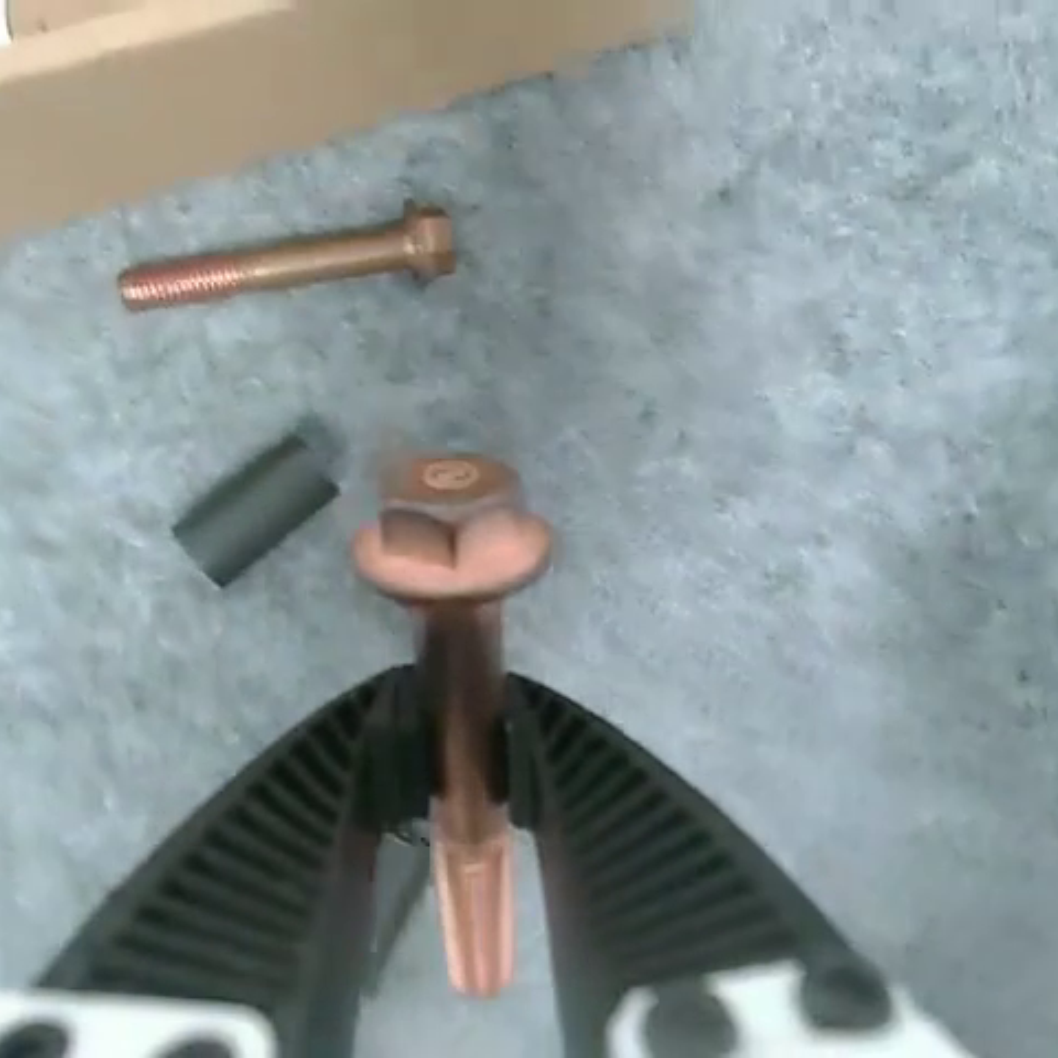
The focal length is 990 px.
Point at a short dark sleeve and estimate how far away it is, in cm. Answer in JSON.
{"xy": [256, 505], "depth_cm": 21.5}
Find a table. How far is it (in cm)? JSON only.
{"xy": [873, 439], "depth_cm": 26.8}
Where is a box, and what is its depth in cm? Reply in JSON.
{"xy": [210, 100], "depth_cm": 19.0}
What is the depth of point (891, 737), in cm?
26.7
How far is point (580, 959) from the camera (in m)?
0.08
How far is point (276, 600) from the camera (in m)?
0.23
